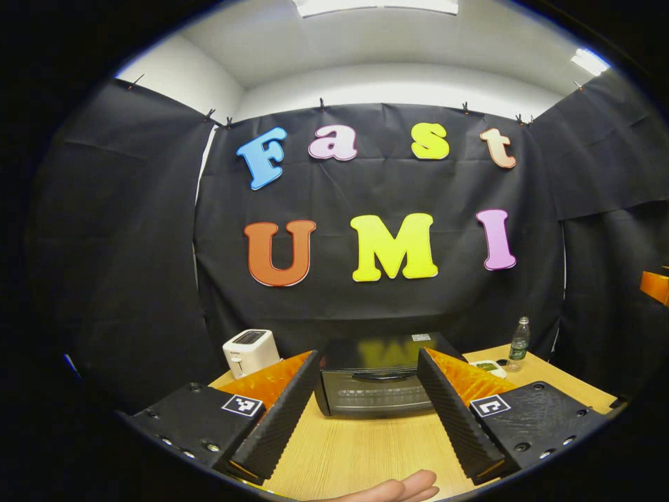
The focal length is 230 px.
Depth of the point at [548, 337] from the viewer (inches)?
Around 24.2 inches.
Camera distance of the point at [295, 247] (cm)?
Close to 85.9 centimeters.
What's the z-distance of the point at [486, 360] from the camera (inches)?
Close to 20.7 inches.
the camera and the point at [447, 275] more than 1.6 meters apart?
no
